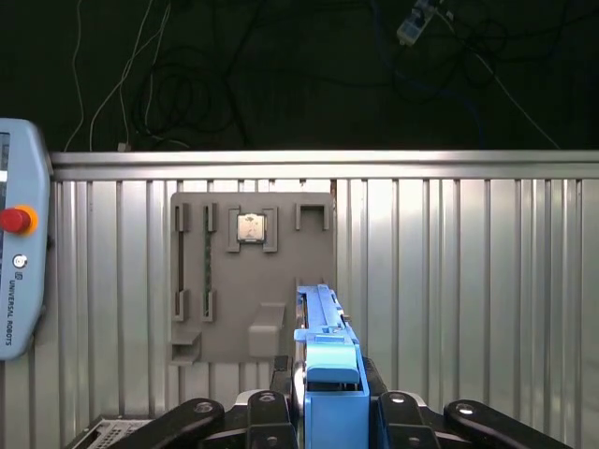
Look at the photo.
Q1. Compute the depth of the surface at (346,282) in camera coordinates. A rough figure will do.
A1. 48 centimetres

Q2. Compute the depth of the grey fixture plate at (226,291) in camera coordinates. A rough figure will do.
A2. 47 centimetres

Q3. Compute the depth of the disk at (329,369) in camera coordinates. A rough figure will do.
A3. 12 centimetres

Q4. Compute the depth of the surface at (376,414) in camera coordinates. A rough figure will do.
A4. 12 centimetres

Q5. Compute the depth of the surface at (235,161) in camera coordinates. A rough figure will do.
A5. 48 centimetres

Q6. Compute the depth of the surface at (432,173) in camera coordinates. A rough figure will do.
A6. 48 centimetres

